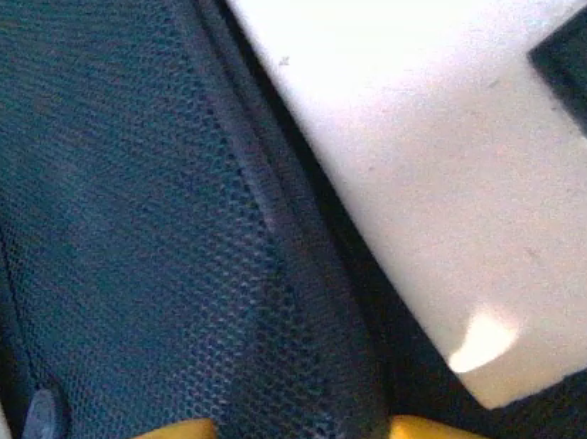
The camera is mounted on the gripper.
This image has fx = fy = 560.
Find the depth of point (47, 371). Measure in centimeters.
In this image, the depth of point (47, 371) is roughly 13.3 centimetres.
Depth estimate for point (434, 178), please. Measure in centimeters.
Point (434, 178) has a depth from the camera of 8.3 centimetres.
How far from the camera would you say point (186, 210) is (centimeters)?
The range from the camera to point (186, 210) is 10.2 centimetres.
Point (445, 263) is less than 20 centimetres from camera, true?
yes
In the actual world, point (186, 210) is how far from point (221, 135) (centimeters)?
Taking depth into account, point (186, 210) and point (221, 135) are 1.5 centimetres apart.
I'm checking: point (330, 316) further than 6 centimetres from the camera?
yes
Measure the straight-line distance from point (402, 350) to point (434, 178). Measure in centimeters.
Point (402, 350) and point (434, 178) are 2.8 centimetres apart.
Is point (402, 350) more than 6 centimetres from where the picture was taken?
yes
